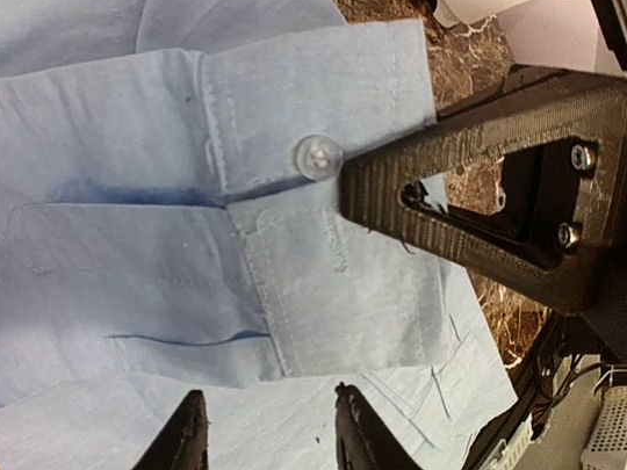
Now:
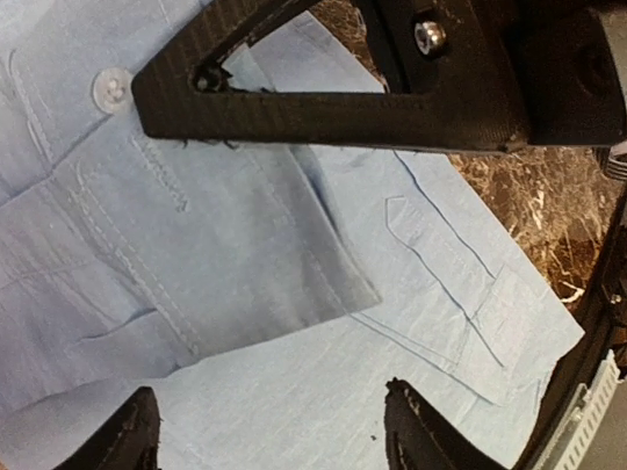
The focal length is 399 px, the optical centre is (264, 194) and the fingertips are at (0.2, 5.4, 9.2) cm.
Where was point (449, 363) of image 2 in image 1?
[411, 410]
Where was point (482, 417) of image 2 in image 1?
[425, 456]
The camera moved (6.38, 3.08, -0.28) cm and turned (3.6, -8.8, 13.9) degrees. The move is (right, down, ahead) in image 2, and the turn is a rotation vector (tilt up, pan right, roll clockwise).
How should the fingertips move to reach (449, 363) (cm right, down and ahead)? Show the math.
Match in image 1: (411, 410)
Lens distortion: too large to triangulate
Depth ≈ 22.6 cm
Right of the camera ≈ 12.2 cm
Down from the camera ≈ 11.1 cm
Offset = (right, down, depth) − fingertips = (12.2, 11.1, 22.6) − (0.2, 5.4, 9.2) = (12.0, 5.7, 13.4) cm
If I closed now, would that point be between the fingertips? no
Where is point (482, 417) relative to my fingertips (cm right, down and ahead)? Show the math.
Match in image 1: (425, 456)
Lens distortion: too large to triangulate
Depth ≈ 21.9 cm
Right of the camera ≈ 15.2 cm
Down from the camera ≈ 15.6 cm
Offset = (right, down, depth) − fingertips = (15.2, 15.6, 21.9) − (0.2, 5.4, 9.2) = (15.0, 10.2, 12.7) cm
If I closed now, would that point be between the fingertips? no
